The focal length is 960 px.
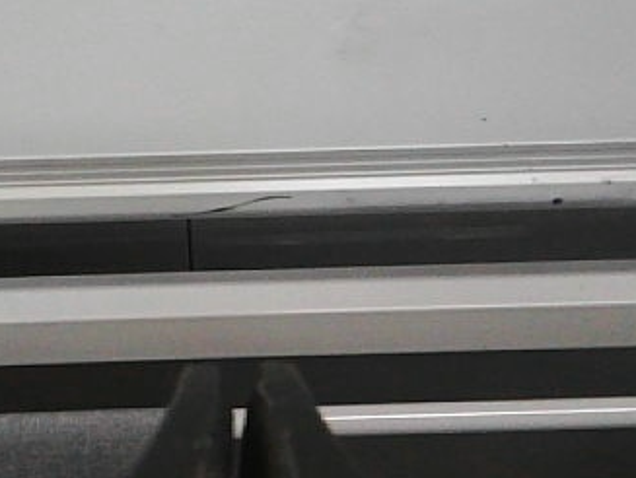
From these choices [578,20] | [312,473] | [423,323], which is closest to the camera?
[312,473]

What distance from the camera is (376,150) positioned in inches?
9.82

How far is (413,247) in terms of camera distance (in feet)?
0.884

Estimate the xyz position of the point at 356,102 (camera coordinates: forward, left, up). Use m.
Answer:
(0.242, -0.010, 0.035)

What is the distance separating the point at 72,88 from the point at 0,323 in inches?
2.93

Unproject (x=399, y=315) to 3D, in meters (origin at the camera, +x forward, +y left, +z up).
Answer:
(0.287, -0.024, -0.022)

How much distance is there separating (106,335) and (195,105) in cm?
7.6

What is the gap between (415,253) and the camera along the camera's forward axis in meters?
0.270

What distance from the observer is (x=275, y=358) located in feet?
0.942

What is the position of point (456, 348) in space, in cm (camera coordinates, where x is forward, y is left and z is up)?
(29.2, -4.0, -3.2)

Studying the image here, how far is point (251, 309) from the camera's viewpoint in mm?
277

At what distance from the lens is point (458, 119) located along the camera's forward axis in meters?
0.247

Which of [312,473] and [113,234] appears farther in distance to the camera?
[113,234]

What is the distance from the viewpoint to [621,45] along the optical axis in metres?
0.236

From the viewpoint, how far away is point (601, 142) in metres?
0.253

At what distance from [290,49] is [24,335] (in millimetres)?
113

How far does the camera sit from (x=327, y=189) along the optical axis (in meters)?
0.255

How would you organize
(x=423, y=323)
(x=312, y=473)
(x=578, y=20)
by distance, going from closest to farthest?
(x=312, y=473) → (x=578, y=20) → (x=423, y=323)

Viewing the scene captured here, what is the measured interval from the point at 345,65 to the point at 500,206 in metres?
0.060

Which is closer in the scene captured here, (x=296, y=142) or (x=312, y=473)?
(x=312, y=473)

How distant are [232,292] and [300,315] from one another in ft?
0.073

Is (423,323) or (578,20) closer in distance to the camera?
(578,20)
